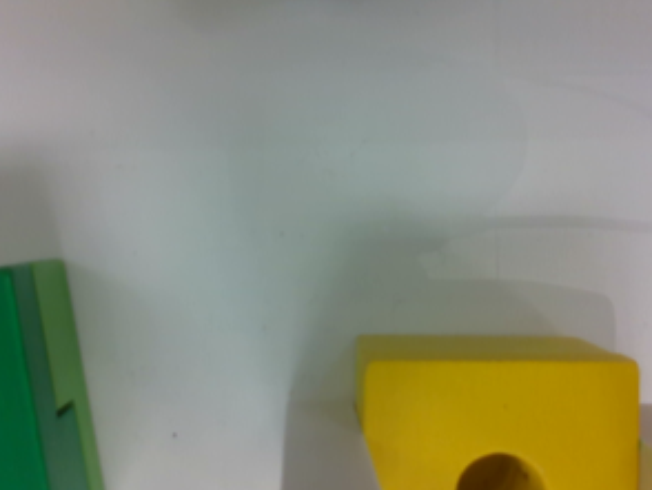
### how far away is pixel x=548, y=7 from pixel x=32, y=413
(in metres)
Looks like 0.135 metres.

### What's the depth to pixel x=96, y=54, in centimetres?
I'd say 14.8 centimetres.

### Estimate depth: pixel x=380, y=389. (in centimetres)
Close to 11.8 centimetres.

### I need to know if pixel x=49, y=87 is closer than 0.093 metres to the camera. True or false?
false

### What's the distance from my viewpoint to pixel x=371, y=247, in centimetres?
I'd say 15.2 centimetres.

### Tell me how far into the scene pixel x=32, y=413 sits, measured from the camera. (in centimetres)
I'd estimate 12.2 centimetres.

